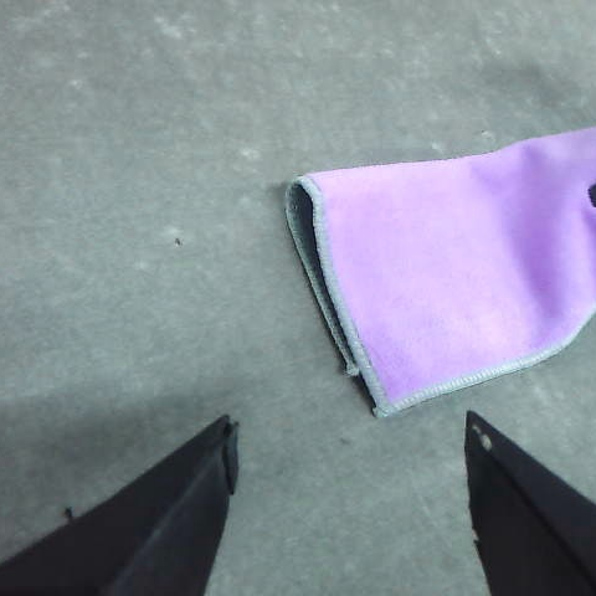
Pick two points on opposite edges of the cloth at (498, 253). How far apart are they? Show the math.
True size ~ 13.2 cm
Endpoints: (465, 156), (536, 362)
Size in pixels = sqrt((536 - 465)**2 + (362 - 156)**2) = 218 px
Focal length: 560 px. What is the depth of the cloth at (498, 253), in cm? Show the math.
Depth = focal length * true size / size in pixels = 560 * 13.2 / 218 = 33.9 cm
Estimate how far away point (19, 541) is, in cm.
19.9
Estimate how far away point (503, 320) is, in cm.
31.7
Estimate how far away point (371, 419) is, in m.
0.27
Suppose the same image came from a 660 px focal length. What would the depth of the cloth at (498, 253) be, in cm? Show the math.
Depth = focal length * true size / size in pixels = 660 * 13.2 / 218 = 40.0 cm
